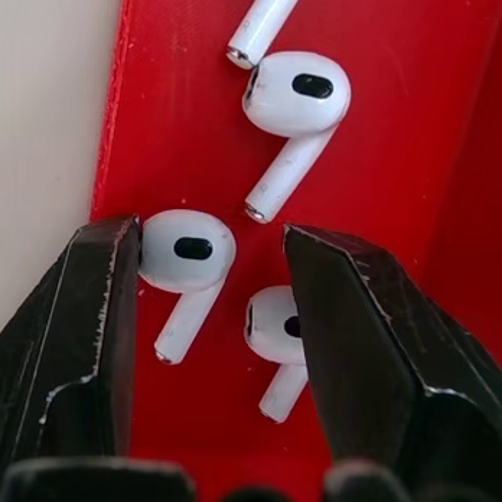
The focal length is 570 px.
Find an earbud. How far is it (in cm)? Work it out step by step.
Location: (299, 93)
Edges: (244, 109), (317, 155)
Span in pixels = sqrt((317 - 244)^2 + (155 - 109)^2) = 86 px
Physical span: about 1.5 cm
Depth = focal length * physical span / span in pixels = 570 * 1.5 / 86 = 9.9 cm
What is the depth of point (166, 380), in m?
0.11
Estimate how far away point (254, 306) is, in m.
0.11
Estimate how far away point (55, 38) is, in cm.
10.0
